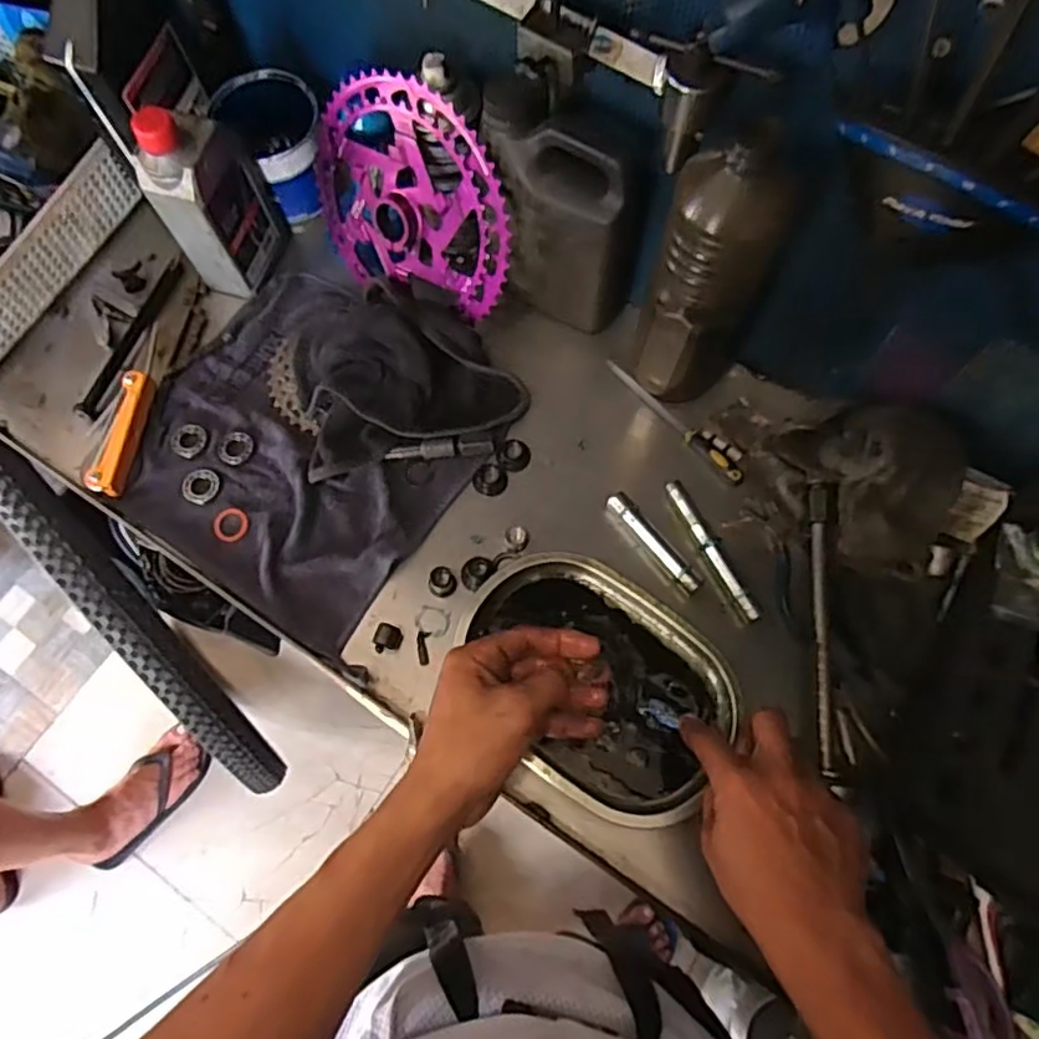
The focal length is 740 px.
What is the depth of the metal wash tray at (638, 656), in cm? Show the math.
Opposite edges: (466, 627), (704, 785)
Physical size ≈ 22.0 cm
Apparent size = √((704 − 466)² + (785 − 627)²) = 286 px
Distance from the camera = focal length × physical size ÷ apparent size = 740 × 22.0 ÷ 286 = 56.9 cm
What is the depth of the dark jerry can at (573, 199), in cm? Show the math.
Opposite edges: (528, 69), (582, 332)
Physical size ≈ 21.6 cm
Apparent size = √((582 − 528)² + (332 − 69)²) = 268 px
Distance from the camera = focal length × physical size ÷ apparent size = 740 × 21.6 ÷ 268 = 59.6 cm
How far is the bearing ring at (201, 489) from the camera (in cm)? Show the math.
Opposite edges: (181, 487), (220, 487)
Physical size ≈ 3.3 cm
Apparent size = 220 − 181 = 39 px
Distance from the camera = focal length × physical size ÷ apparent size = 740 × 3.3 ÷ 39 = 62.6 cm
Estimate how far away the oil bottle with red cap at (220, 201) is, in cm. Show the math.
Opposite edges: (144, 106), (264, 282)
Physical size ≈ 18.4 cm
Apparent size = √((264 − 144)² + (282 − 106)²) = 213 px
Distance from the camera = focal length × physical size ÷ apparent size = 740 × 18.4 ÷ 213 = 63.9 cm
